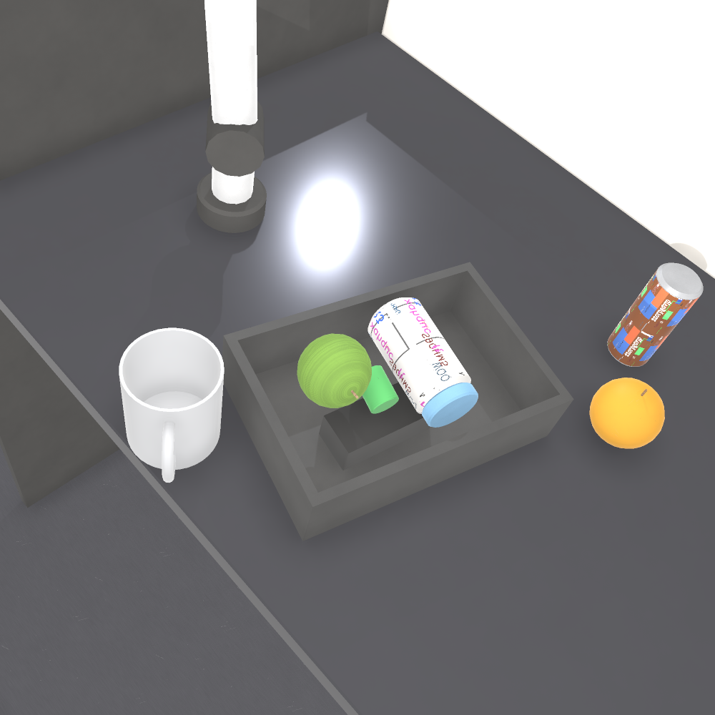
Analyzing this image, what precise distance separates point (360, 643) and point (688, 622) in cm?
32.6

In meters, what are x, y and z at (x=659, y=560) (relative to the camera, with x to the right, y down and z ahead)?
(0.307, 0.206, 0.789)

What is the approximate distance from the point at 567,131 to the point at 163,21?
0.579 meters

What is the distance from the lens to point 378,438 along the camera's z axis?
770 mm

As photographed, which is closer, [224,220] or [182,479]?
[182,479]

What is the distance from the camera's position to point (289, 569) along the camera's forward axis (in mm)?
716

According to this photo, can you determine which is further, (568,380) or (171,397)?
(568,380)

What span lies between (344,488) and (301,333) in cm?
19.3

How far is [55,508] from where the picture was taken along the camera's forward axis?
1.509 m

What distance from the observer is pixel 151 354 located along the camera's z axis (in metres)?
0.737

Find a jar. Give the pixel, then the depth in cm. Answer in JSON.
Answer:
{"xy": [422, 362], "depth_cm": 76.1}

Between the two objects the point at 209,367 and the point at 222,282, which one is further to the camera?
the point at 222,282

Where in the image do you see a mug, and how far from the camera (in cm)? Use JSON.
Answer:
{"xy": [171, 384], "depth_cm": 79.1}

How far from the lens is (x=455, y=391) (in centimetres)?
74.6

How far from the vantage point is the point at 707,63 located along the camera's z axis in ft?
3.099

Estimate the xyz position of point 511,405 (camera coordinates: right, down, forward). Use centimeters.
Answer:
(17.2, 5.3, 86.8)

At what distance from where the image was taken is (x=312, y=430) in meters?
0.804

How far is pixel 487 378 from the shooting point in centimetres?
88.4

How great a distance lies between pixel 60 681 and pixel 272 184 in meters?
0.932
